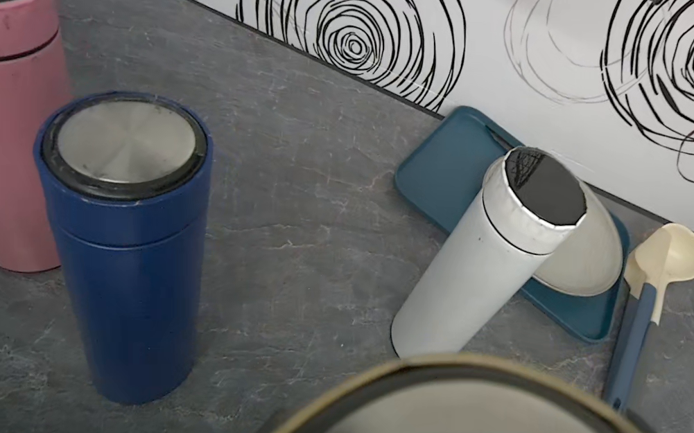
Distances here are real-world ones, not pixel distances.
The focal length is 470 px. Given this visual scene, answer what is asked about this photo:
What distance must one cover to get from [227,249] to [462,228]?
23.1cm

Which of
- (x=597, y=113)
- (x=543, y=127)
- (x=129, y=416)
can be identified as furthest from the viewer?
(x=543, y=127)

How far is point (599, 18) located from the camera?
0.518 metres

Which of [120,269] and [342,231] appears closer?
[120,269]

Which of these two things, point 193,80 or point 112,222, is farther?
point 193,80

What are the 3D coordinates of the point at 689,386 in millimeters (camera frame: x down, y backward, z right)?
(192, -493, 402)

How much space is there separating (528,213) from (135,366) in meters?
0.256

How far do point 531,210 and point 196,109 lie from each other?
0.402 m

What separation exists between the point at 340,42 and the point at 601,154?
42.3 cm

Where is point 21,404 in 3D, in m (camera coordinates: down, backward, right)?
(0.110, -0.372, -0.201)

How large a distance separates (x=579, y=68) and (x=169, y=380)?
559mm

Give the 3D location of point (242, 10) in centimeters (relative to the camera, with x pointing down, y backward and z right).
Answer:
(-27.0, -67.2, -13.9)

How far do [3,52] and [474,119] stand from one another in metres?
0.520

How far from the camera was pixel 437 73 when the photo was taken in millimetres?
648

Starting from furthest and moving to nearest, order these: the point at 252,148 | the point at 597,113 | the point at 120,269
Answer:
the point at 597,113 > the point at 252,148 > the point at 120,269

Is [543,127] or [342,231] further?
[543,127]

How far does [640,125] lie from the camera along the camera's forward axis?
0.592 m

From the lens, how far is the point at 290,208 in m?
0.503

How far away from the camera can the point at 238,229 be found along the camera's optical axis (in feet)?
1.565

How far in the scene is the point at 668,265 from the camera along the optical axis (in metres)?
0.578

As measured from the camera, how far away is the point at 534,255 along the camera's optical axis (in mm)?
286

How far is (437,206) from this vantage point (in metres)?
0.545

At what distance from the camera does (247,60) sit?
1.997 ft
